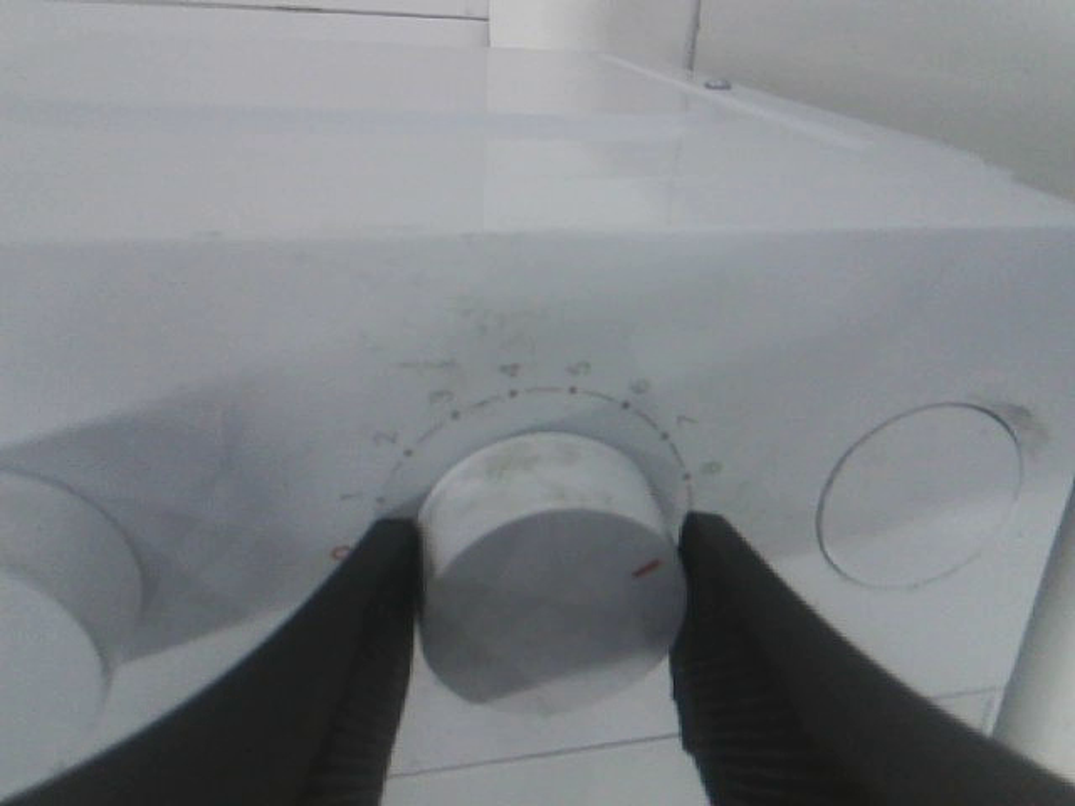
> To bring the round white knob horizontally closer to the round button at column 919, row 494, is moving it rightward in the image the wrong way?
no
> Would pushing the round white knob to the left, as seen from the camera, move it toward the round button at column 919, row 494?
no
